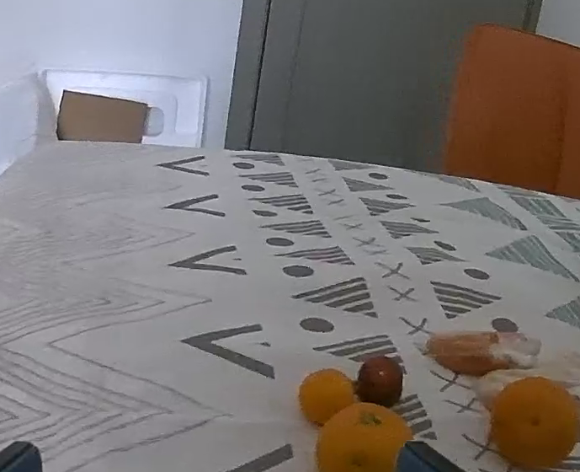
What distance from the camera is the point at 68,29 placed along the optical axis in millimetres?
1613

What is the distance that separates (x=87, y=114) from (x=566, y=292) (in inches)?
59.23

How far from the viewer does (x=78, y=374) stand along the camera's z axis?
268mm

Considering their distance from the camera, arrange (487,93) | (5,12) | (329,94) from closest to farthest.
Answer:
(487,93) < (5,12) < (329,94)

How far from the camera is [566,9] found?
1647 millimetres

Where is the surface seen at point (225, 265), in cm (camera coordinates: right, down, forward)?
(-4.0, 1.8, 38.2)

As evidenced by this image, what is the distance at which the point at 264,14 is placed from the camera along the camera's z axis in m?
1.680

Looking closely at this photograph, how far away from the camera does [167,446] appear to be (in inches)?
9.49

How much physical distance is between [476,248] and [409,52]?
1.443 meters

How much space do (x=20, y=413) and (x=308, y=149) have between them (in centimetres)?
167.6

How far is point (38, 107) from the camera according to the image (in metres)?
1.541

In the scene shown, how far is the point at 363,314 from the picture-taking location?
36.0 centimetres

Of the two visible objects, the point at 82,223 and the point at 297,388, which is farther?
the point at 82,223

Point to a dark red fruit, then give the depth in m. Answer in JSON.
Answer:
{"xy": [380, 380], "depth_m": 0.282}

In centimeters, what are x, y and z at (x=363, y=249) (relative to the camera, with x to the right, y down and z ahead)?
(5.0, 0.9, 43.0)

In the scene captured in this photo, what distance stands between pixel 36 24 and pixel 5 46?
11.1 cm

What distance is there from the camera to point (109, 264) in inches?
14.24
